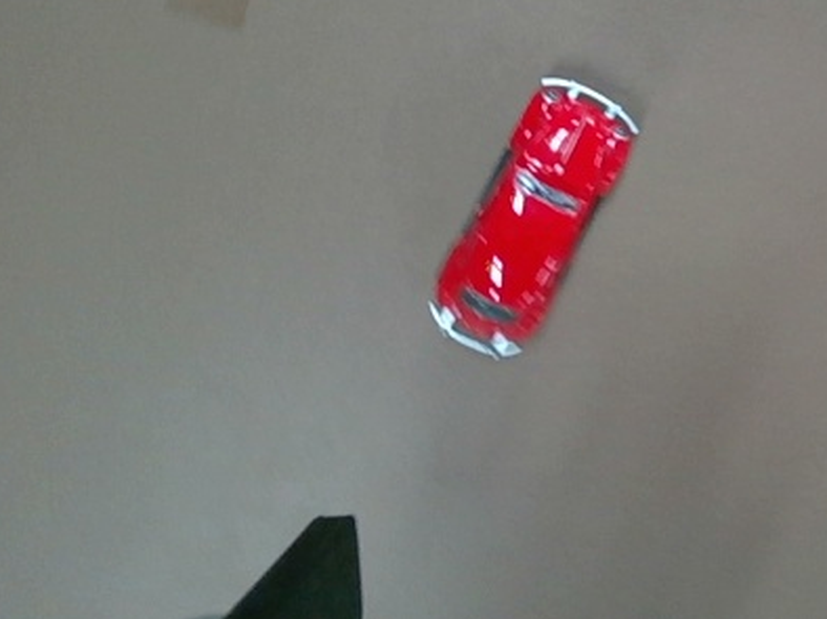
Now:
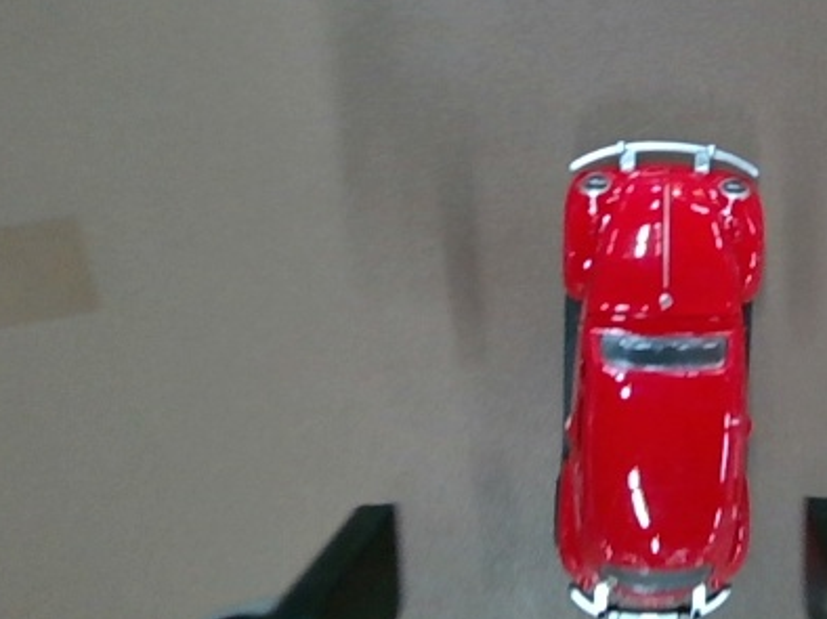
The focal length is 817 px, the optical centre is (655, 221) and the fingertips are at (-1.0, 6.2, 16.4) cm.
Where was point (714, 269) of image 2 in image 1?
[590, 168]
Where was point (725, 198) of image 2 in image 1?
[613, 135]
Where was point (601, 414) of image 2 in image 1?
[501, 211]
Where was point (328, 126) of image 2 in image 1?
out of view
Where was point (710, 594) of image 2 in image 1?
[507, 345]
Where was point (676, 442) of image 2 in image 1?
[530, 244]
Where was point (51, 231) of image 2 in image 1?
out of view
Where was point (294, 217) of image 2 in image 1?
[378, 37]
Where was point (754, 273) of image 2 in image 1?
[610, 183]
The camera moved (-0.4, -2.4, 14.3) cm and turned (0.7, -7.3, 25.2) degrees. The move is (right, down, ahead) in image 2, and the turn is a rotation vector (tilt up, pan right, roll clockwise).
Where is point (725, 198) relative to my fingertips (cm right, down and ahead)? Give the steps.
Same point in image 1: (613, 135)
Lens distortion: small
Without the rotation = (613, 135) rotated by (-0.7, 7.3, -25.2) degrees = (683, 148)
Disparity in y = 148 - 198 = -50 px
Pixels from centre = 148 - 221 = -73 px
Depth = (focal length × move down - pixels from centre × move ahead) / disparity = (817 × (-2.4) - (-73) × 14.3) / (-50) = (-1960.8 - (-1043.9)) / (-50) = -916.9 / (-50) = 18.3 cm
Right of the camera = (x - centre x) × depth / focal length = (725 - 655) × 18.3 / 817 = 1.6 cm
Down from the camera = (y - centre y) × depth / focal length = (198 - 221) × 18.3 / 817 = -0.5 cm
From the fingertips = (right, down, depth) - fingertips = (1.6, -0.5, 18.3) - (-1.0, 6.2, 16.4) = (2.6, -6.7, 1.9) cm
Between the fingers? no
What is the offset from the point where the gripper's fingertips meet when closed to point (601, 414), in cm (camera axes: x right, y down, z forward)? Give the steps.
Same point in image 1: (501, 211)
Lens distortion: small
Without the rotation = (501, 211) rotated by (-0.7, 7.3, -25.2) degrees = (616, 264)
Disparity in y = 264 - 414 = -150 px
Pixels from centre = 264 - 221 = 43 px
Depth = (focal length × move down - pixels from centre × move ahead) / disparity = (817 × (-2.4) - 43 × 14.3) / (-150) = (-1960.8 - 614.9) / (-150) = -2575.7 / (-150) = 17.2 cm
Right of the camera = (x - centre x) × depth / focal length = (601 - 655) × 17.2 / 817 = -1.1 cm
Down from the camera = (y - centre y) × depth / focal length = (414 - 221) × 17.2 / 817 = 4.1 cm
From the fingertips = (right, down, depth) - fingertips = (-1.1, 4.1, 17.2) - (-1.0, 6.2, 16.4) = (-0.1, -2.1, 0.8) cm
Between the fingers? no
